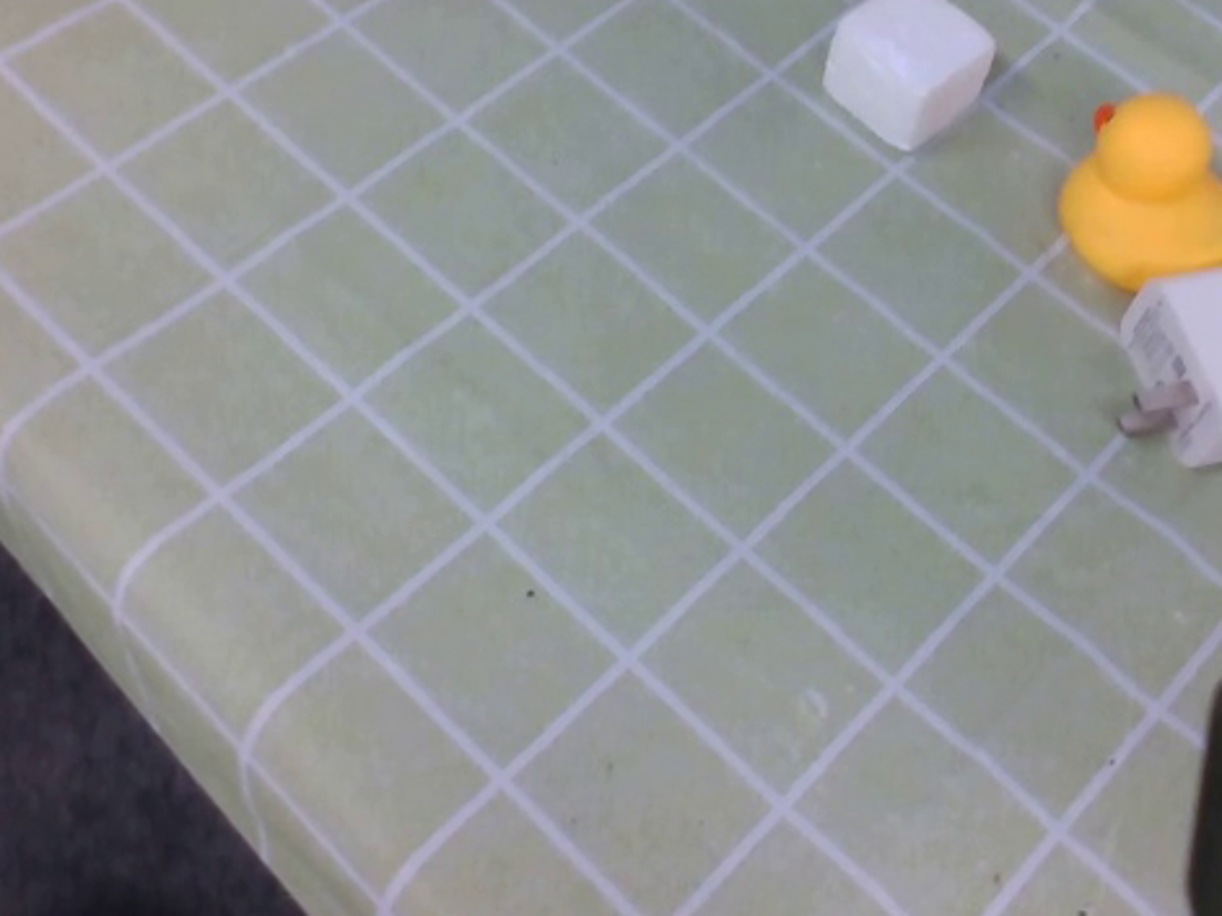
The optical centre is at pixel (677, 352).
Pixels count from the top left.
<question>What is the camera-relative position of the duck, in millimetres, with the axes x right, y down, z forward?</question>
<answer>(128, -38, 428)</answer>
